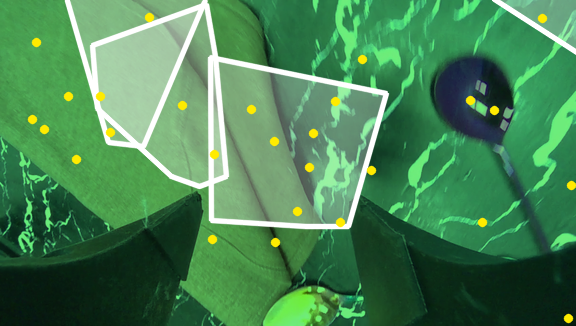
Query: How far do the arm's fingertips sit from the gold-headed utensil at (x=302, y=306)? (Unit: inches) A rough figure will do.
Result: The gold-headed utensil at (x=302, y=306) lies roughly 5 in from the fingertips.
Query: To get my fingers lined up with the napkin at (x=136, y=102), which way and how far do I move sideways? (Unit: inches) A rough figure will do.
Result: Measured sideways from the fingers, the position of the napkin at (x=136, y=102) is 5 in to the left.
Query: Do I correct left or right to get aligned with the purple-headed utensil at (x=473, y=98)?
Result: Relative to my fingers, the purple-headed utensil at (x=473, y=98) is on my right.
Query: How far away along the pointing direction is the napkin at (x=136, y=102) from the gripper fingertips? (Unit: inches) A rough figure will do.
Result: In the pointing direction, the distance still to close between the jaws and the napkin at (x=136, y=102) is 5 in.
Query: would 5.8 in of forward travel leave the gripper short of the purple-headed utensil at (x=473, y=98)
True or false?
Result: false
